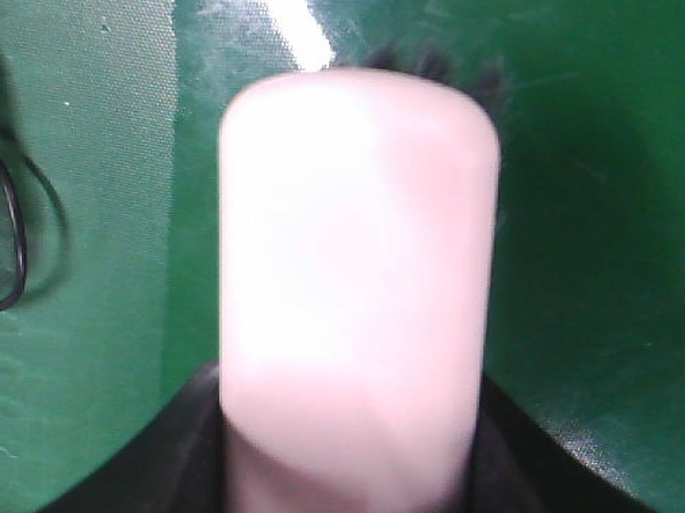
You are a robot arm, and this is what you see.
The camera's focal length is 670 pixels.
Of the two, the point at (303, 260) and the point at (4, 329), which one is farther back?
point at (4, 329)
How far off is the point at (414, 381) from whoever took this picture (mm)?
101
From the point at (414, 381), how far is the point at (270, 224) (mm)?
32
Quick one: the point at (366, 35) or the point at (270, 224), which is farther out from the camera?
point at (366, 35)
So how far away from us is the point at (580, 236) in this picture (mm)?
206
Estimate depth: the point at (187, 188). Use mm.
227
